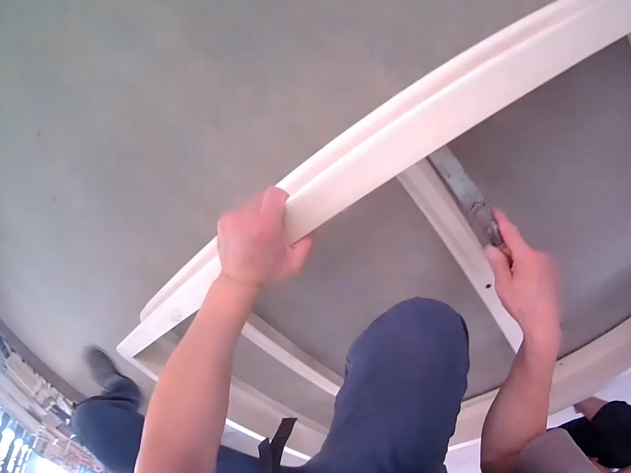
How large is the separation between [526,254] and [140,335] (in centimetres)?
71.3

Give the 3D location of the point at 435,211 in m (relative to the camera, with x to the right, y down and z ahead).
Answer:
(0.172, -0.035, 0.433)

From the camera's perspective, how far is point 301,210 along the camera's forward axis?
1.142ft

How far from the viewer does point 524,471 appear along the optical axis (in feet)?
0.742

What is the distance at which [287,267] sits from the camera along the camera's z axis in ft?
1.188

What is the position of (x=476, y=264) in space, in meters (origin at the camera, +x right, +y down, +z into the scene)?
(0.258, 0.047, 0.465)

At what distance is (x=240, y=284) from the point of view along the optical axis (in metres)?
0.353

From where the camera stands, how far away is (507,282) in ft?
1.032

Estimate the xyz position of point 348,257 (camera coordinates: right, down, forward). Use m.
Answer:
(0.057, 0.037, 0.549)

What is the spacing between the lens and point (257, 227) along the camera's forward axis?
34.3cm

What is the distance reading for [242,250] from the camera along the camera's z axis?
0.349 meters

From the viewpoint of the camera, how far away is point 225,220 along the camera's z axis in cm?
36.0

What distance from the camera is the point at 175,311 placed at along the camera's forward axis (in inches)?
19.77
